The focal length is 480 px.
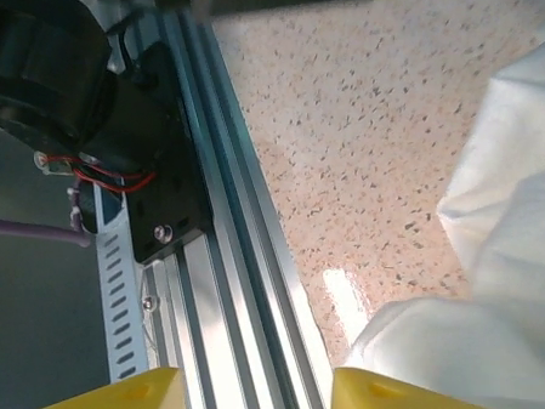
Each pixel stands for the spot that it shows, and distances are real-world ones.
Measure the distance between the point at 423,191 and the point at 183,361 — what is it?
177 mm

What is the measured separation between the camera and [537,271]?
0.511 feet

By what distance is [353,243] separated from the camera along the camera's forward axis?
0.26 m

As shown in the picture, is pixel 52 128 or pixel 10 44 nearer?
pixel 10 44

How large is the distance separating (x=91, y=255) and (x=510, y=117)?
1.065 ft

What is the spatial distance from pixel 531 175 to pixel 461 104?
0.07 metres

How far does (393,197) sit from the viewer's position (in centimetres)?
25.4

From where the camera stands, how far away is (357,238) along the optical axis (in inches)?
10.15

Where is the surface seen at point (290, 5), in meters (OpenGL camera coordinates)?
(0.003, 0.037, -0.090)

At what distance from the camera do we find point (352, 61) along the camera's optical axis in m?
0.30

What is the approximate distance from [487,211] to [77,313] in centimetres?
31.5

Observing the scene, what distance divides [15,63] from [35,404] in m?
0.27

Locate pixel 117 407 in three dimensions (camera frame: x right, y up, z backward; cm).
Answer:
(-2.4, -3.2, -7.2)

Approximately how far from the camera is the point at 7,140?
55.9 centimetres

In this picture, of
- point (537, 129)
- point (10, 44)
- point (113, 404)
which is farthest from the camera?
point (10, 44)

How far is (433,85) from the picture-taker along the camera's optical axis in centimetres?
26.2

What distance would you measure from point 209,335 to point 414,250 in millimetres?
135

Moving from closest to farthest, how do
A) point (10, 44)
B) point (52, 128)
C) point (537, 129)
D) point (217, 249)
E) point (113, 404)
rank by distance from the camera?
point (113, 404)
point (537, 129)
point (10, 44)
point (52, 128)
point (217, 249)

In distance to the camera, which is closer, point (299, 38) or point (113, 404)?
point (113, 404)

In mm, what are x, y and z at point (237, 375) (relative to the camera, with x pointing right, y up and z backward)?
(-20, -98, -270)

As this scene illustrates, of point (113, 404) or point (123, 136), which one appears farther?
point (123, 136)

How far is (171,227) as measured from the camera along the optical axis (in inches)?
13.01

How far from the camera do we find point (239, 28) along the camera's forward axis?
0.37 metres
